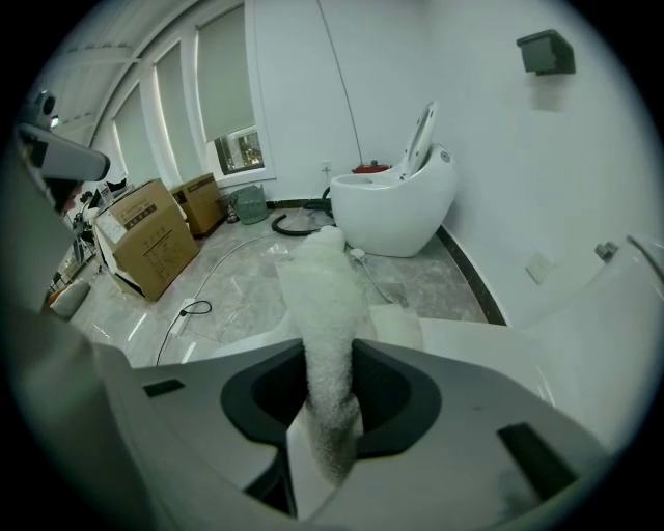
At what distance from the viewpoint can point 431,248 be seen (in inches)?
38.31

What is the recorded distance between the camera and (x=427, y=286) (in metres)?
0.731

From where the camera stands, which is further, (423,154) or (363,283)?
(363,283)

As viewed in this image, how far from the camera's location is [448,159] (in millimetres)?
525

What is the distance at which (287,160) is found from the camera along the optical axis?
1.397 m

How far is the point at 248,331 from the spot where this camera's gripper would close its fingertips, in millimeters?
669

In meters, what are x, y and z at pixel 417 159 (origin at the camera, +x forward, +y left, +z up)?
(0.557, -0.376, 0.419)

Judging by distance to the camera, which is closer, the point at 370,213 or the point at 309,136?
the point at 370,213

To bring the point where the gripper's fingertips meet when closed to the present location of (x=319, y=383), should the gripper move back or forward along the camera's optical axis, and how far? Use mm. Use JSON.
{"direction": "back", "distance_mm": 30}

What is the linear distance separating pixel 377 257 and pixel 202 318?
1.037 m

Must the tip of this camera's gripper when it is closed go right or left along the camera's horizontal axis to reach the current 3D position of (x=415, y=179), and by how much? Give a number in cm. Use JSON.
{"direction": "right", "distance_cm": 37.5}

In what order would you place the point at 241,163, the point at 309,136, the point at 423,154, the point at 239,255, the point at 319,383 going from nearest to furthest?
the point at 319,383
the point at 423,154
the point at 239,255
the point at 309,136
the point at 241,163

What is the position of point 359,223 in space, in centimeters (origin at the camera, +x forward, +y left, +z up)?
(81.8, -15.7, 17.8)

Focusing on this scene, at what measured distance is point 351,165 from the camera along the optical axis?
135.1 cm

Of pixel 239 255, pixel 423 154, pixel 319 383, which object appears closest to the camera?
pixel 319 383

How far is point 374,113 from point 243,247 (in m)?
1.560

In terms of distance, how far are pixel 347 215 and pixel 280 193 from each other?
3.661ft

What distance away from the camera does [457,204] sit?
2.700ft

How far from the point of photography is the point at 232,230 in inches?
55.17

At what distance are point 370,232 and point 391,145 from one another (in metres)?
0.971

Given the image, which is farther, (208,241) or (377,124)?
(208,241)

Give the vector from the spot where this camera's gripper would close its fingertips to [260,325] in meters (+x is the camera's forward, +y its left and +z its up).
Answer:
(0.523, 0.300, -0.252)

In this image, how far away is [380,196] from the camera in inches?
26.68

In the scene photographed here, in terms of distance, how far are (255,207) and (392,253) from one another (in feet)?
4.268

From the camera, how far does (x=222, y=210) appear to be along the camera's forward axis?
1545mm

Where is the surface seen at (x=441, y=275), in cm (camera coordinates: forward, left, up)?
(78.0, -63.4, -10.7)

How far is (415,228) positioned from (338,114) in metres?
1.201
